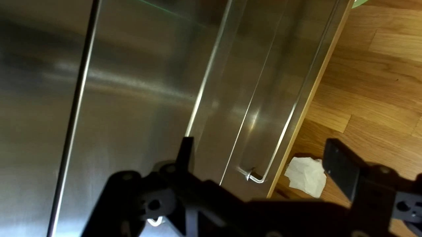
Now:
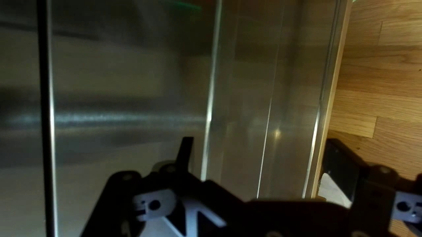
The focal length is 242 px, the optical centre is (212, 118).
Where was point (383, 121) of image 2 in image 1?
[356, 120]
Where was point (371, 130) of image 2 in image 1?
[343, 126]
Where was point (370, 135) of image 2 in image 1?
[342, 130]
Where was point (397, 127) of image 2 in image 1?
[366, 127]
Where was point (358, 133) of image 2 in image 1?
[332, 126]
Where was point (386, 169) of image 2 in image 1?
on the gripper
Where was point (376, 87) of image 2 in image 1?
[357, 88]
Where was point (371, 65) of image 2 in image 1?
[357, 67]
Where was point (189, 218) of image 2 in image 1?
on the gripper
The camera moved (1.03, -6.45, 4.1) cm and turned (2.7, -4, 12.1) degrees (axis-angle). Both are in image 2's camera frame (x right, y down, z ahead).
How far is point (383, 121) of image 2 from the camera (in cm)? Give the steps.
Match in image 1: (356, 120)
Lens distortion: small
Corrected for the turn = (356, 120) rotated by (-2.7, 4, -12.1) degrees = (378, 98)
Parallax in y = 98 − 121 = -23 px
Pixels from centre = 98 − 118 = -20 px
Depth = (focal length × move down − pixels from centre × move ahead) ÷ parallax = (242 × (-6.45) − (-20) × 4.1) ÷ (-23) = (-1560.9 − (-82)) ÷ (-23) = -1478.9 ÷ (-23) = 64.3 cm
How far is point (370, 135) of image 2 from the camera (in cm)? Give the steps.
Match in image 1: (342, 130)
Lens distortion: small
Corrected for the turn = (342, 130) rotated by (-2.7, 4, -12.1) degrees = (365, 112)
Parallax in y = 112 − 135 = -23 px
Pixels from centre = 112 − 118 = -6 px
Depth = (focal length × move down − pixels from centre × move ahead) ÷ parallax = (242 × (-6.45) − (-6) × 4.1) ÷ (-23) = (-1560.9 − (-24.6)) ÷ (-23) = -1536.3 ÷ (-23) = 66.8 cm
